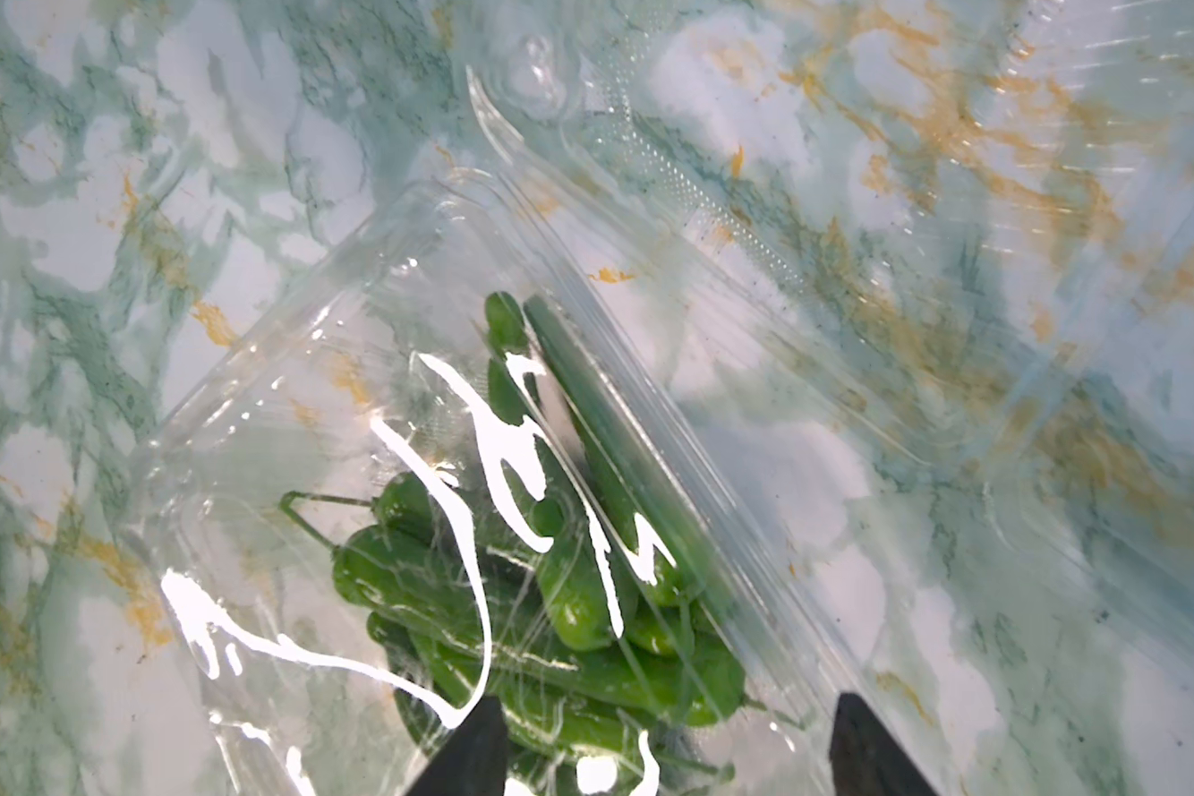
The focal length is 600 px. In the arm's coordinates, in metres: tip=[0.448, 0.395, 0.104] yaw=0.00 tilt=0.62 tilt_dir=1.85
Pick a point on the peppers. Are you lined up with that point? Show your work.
Peppers: at (579, 596)
Spot straight below the gripper: (691, 639)
Offset right in the image ≈ -0.027 m
Offset up in the image ≈ 0.010 m
Image right, in the arm's axes = (cos(yaw), sin(yaw)) = (cos(0.00), sin(0.00)) = (1.000, 0.000)
Image up, in the arm's axes = (-sin(yaw), cos(yaw)) = (0.000, 1.000)
Move = offset right × image right + offset up × image up = -0.027 × (1.000, 0.000) + 0.010 × (0.000, 1.000) = (-0.027, 0.010) m
Goal = tip + move = (0.448, 0.395) + (-0.027, 0.010) = (0.421, 0.405) m
Length of the move = √((-0.027)² + 0.010²) = 0.029 m
Lined up (within 0.02 m)? 0.029 ≥ 0.02, so no
